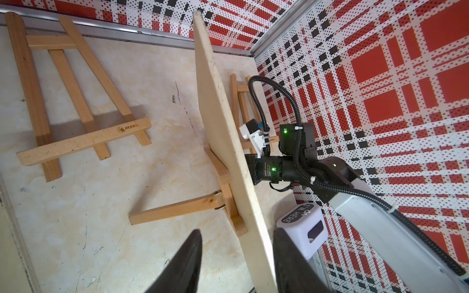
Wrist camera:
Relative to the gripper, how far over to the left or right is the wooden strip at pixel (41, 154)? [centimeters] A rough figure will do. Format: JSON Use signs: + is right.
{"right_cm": -31}
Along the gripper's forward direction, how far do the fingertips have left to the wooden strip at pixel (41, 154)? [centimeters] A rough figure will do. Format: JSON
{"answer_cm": 17}
